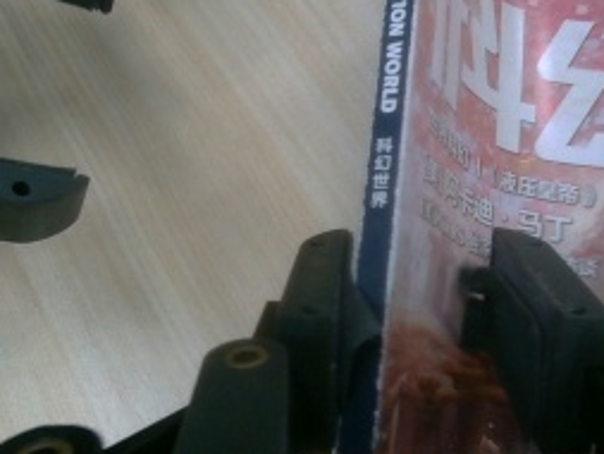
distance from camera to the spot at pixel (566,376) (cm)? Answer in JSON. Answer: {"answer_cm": 6.9}
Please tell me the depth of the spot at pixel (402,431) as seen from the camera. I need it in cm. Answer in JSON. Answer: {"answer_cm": 7.9}
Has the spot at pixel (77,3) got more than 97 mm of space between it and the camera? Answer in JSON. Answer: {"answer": true}
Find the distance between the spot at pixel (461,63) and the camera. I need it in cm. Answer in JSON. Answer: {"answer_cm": 11.0}
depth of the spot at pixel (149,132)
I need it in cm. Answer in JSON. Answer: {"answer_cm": 16.6}
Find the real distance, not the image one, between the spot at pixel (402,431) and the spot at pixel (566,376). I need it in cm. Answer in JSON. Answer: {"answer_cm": 2.6}
